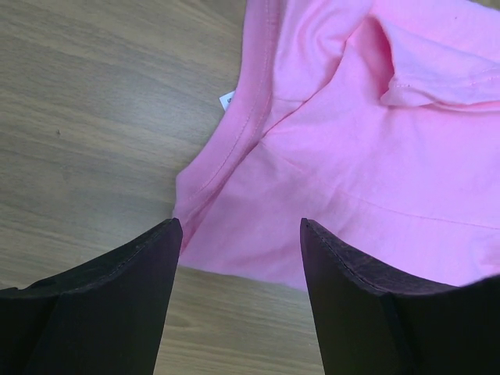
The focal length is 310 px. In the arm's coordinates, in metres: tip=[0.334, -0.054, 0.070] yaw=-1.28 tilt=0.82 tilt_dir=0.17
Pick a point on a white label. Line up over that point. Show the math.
White label: at (226, 98)
Going straight down, the gripper lands at: (233, 210)
Gap right in the image ≈ -0.003 m
Gap up in the image ≈ 0.073 m
Image right, in the arm's axes = (cos(yaw), sin(yaw)) = (cos(-1.28), sin(-1.28)) = (0.287, -0.958)
Image up, in the arm's axes = (-sin(yaw), cos(yaw)) = (0.958, 0.287)
Move = gap right · image right + gap up · image up = -0.003 · (0.287, -0.958) + 0.073 · (0.958, 0.287) = (0.069, 0.024) m
Goal = tip + move = (0.334, -0.054) + (0.069, 0.024) = (0.403, -0.030) m
Length of the move = √(0.069² + 0.024²) = 0.073 m
Lined up already (within 0.02 m)? 0.073 ≥ 0.02, so no
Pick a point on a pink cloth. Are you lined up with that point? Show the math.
Pink cloth: at (358, 128)
Going straight down, the gripper lands at: (233, 210)
Gap right in the image ≈ 0.084 m
Gap up in the image ≈ 0.054 m
Image right, in the arm's axes = (cos(yaw), sin(yaw)) = (cos(-1.28), sin(-1.28)) = (0.287, -0.958)
Image up, in the arm's axes = (-sin(yaw), cos(yaw)) = (0.958, 0.287)
Move = gap right · image right + gap up · image up = 0.084 · (0.287, -0.958) + 0.054 · (0.958, 0.287) = (0.076, -0.065) m
Goal = tip + move = (0.334, -0.054) + (0.076, -0.065) = (0.410, -0.119) m
Length of the move = √(0.076² + (-0.065)²) = 0.100 m
Lined up (within 0.02 m)? 0.100 ≥ 0.02, so no
